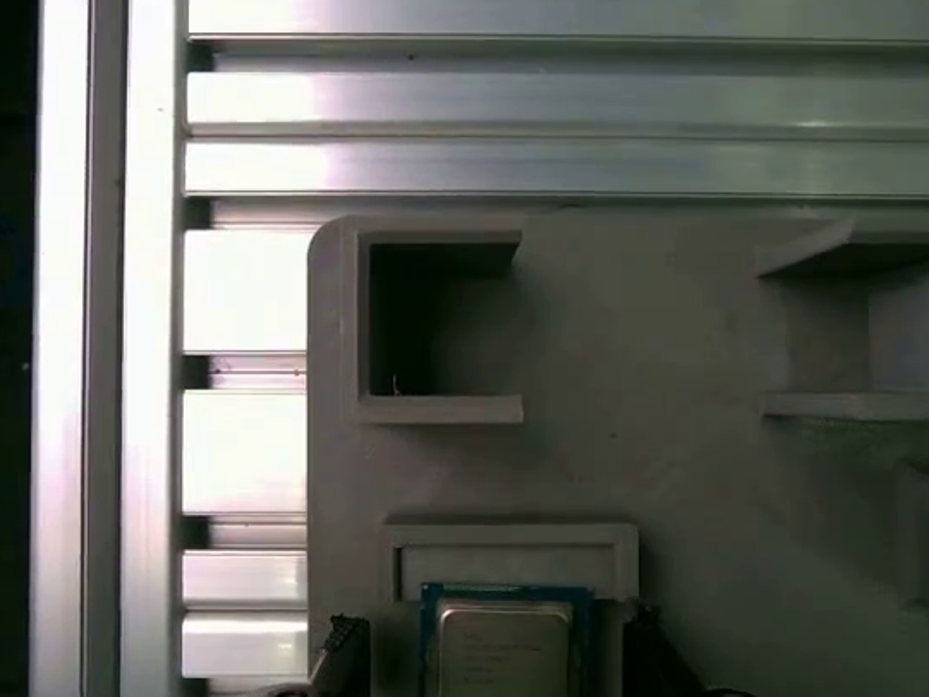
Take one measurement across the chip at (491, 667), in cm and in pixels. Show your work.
Physical span ≈ 3.6 cm
Endpoints: (423, 665), (585, 670)
Apparent span = √((585 − 423)² + (670 − 665)²) = 162 px
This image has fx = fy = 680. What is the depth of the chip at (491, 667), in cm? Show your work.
Distance = focal length × physical span ÷ apparent span = 680 × 3.6 ÷ 162 = 15.1 cm
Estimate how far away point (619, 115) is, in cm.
17.1
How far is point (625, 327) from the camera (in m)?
0.163
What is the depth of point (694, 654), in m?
0.161
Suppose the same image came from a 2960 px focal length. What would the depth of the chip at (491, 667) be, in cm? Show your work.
Distance = focal length × physical span ÷ apparent span = 2960 × 3.6 ÷ 162 = 65.8 cm
